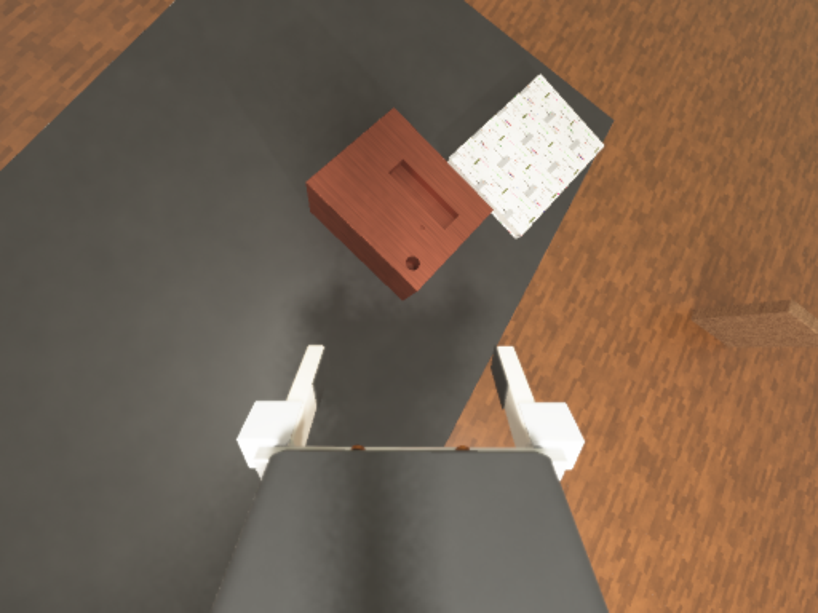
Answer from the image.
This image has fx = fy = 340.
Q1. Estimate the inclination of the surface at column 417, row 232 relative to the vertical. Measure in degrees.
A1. Approx. 89°

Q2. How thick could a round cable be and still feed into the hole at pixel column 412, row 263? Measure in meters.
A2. Approx. 0.016 meters

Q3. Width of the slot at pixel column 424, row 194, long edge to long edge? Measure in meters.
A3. Approx. 0.025 meters

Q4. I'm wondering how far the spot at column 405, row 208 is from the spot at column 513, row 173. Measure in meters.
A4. Approx. 0.206 meters

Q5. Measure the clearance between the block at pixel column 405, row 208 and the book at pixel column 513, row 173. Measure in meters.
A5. Approx. 0.048 meters

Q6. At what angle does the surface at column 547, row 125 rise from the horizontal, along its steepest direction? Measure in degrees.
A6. Approx. 0°

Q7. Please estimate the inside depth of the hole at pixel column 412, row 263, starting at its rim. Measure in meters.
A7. Approx. 0.027 meters

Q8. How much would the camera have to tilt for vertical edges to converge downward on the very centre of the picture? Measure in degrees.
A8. Approx. 14°

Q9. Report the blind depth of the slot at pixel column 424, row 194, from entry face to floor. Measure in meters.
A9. Approx. 0.012 meters

